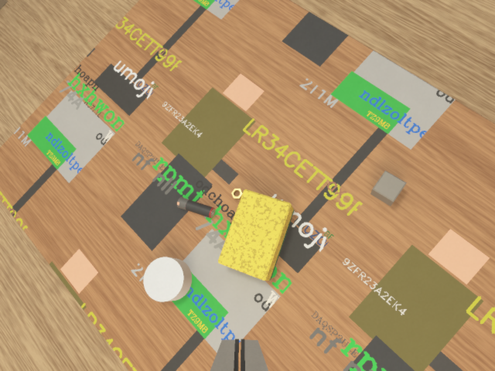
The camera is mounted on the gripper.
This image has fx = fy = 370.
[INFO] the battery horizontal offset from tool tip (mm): left: 59
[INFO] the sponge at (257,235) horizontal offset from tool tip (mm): right: 18
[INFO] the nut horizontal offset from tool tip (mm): left: 10
